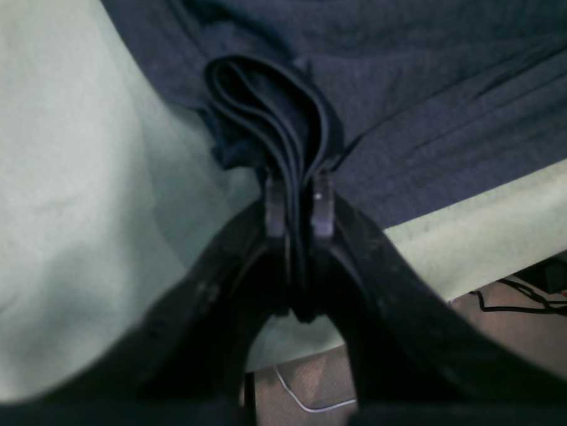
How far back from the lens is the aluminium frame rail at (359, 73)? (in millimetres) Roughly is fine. Not in frame.
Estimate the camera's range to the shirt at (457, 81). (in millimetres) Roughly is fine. 137
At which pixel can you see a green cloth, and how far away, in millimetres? (20, 175), 138 mm
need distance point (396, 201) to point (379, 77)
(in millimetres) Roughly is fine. 49
